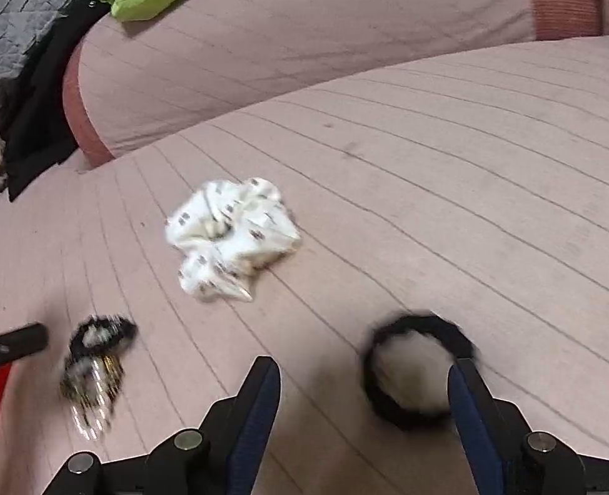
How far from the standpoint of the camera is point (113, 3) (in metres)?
0.394

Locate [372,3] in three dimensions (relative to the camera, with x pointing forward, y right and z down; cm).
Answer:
(36.0, 6.5, -27.2)

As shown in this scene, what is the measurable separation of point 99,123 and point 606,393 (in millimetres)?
662

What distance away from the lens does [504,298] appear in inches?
6.68

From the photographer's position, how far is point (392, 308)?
19.4 centimetres

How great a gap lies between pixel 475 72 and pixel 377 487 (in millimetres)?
349

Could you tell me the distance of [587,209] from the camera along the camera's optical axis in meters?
0.177

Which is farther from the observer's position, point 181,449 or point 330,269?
point 330,269

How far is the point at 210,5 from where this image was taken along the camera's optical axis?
0.400 metres

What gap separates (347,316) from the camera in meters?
0.202

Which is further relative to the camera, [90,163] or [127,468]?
[90,163]

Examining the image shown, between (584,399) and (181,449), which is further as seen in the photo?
(584,399)

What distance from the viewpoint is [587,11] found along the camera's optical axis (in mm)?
298

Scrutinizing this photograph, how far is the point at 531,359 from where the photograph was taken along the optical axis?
0.146 metres

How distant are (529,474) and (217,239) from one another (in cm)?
22.0

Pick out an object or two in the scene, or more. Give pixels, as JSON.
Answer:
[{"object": "black hair tie", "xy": [409, 375]}]

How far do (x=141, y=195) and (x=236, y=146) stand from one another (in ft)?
0.394

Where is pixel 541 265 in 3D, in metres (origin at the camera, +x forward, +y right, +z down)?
(0.171, 0.122, 0.008)
